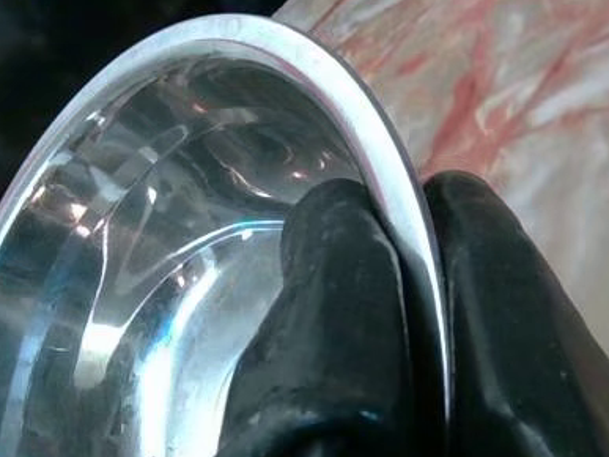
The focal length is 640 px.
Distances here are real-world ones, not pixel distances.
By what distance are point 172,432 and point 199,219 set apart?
0.179 ft

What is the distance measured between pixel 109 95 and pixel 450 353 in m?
0.11

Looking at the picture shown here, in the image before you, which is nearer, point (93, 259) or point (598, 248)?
point (93, 259)

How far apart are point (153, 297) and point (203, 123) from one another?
5.2cm

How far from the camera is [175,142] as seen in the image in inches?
6.10

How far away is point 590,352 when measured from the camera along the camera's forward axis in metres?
0.06

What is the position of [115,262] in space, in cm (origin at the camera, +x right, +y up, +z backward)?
(-5.0, -0.9, -17.4)

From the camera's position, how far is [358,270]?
0.06 metres

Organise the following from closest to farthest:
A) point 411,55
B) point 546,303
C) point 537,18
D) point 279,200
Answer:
point 546,303 < point 279,200 < point 537,18 < point 411,55

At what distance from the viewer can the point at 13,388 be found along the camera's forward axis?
17.4 centimetres

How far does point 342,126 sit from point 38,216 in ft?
0.37

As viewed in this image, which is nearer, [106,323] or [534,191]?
[106,323]

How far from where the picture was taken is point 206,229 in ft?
0.54

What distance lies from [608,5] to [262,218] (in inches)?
9.50

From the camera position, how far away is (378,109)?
83mm

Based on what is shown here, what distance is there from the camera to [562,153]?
25.5 cm

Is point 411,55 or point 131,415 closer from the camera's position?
point 131,415

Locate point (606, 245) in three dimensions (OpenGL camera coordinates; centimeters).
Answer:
(10.5, -0.5, -20.9)

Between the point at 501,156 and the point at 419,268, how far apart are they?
23.0 cm

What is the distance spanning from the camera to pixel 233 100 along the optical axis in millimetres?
134

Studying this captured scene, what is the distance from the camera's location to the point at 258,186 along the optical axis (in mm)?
150

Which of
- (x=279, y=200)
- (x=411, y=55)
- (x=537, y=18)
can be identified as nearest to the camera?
(x=279, y=200)

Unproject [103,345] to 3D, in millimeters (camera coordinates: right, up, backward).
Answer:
(-54, -32, -175)
